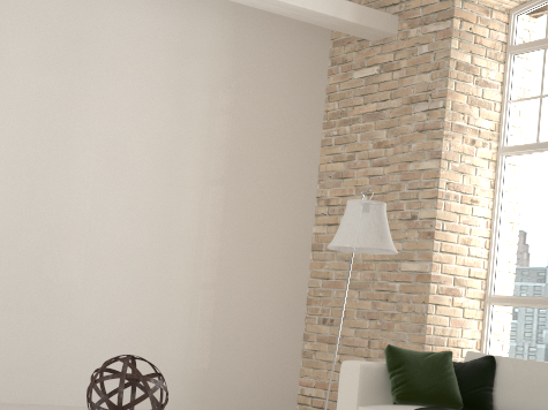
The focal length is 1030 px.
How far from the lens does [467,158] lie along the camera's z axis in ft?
29.3

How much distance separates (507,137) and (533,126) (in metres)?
0.27

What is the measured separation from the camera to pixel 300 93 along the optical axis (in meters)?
9.90

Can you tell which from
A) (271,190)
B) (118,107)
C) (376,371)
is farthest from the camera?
(271,190)

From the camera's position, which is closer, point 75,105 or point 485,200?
point 75,105

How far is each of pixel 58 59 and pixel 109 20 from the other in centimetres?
61

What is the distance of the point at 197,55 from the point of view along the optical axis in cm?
922

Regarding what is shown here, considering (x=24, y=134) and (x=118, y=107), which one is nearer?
(x=24, y=134)

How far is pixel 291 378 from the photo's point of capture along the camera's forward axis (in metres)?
9.71

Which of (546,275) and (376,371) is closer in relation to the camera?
(376,371)

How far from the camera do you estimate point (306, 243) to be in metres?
9.88

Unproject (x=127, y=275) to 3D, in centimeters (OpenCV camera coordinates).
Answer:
(-125, 60, 870)

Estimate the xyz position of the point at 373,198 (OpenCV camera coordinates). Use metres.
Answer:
(0.86, -0.05, 9.34)

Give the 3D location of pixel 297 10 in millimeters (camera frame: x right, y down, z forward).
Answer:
(176, -1631, 8889)

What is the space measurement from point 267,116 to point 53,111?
217 cm

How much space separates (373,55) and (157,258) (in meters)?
2.72

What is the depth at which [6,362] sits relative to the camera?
26.2ft

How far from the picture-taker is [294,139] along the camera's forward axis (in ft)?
32.3

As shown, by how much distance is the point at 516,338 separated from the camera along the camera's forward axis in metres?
8.76

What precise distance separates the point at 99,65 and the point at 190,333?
2.47 meters

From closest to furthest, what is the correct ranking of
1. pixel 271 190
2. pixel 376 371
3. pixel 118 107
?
pixel 376 371 → pixel 118 107 → pixel 271 190

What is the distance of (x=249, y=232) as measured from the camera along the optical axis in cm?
949

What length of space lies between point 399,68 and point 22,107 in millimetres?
3330
